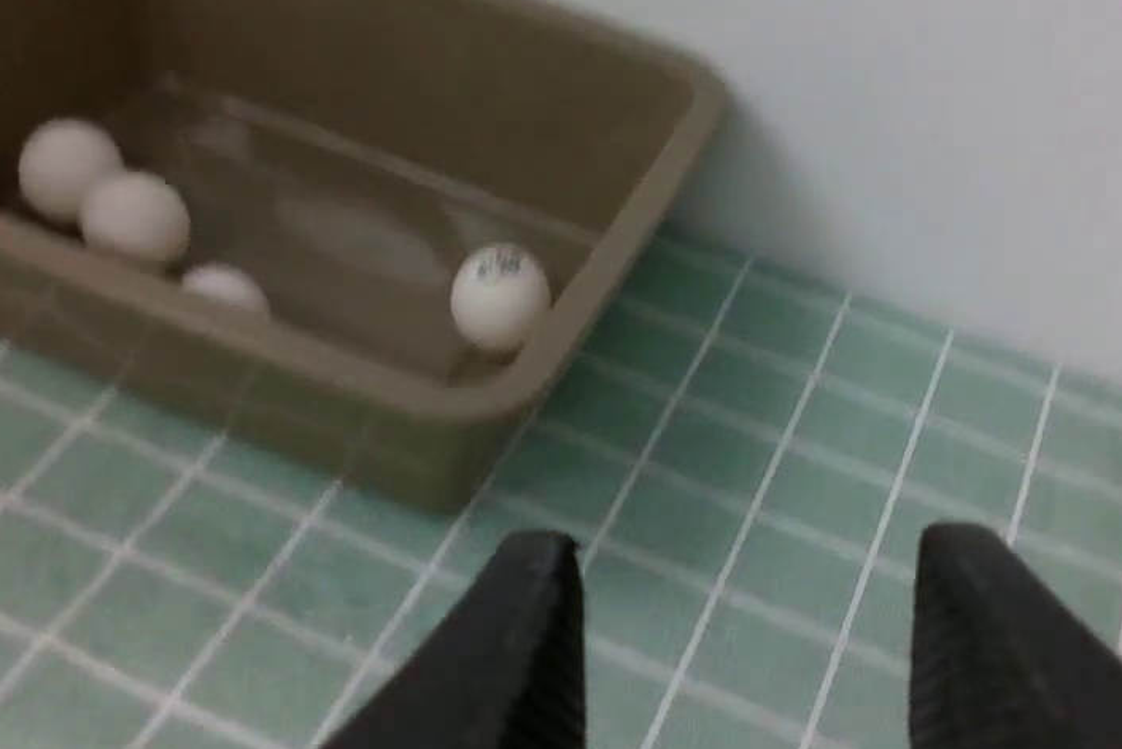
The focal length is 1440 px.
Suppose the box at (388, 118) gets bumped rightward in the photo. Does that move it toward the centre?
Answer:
Yes
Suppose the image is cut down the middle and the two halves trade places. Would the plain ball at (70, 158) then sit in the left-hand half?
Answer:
No
